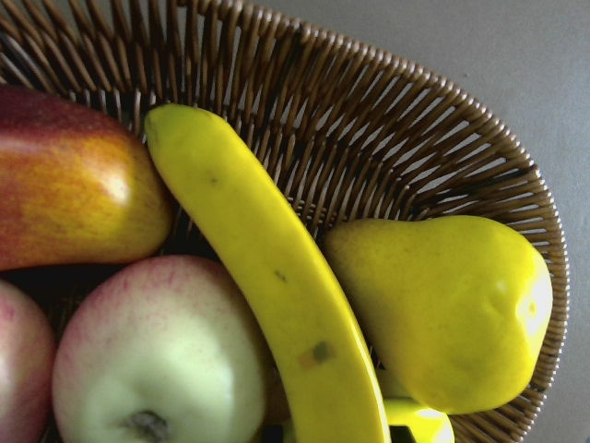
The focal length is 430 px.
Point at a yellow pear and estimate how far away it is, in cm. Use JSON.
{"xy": [449, 293], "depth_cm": 14.5}
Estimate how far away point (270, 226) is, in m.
0.128
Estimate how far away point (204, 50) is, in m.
0.156
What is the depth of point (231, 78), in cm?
16.6
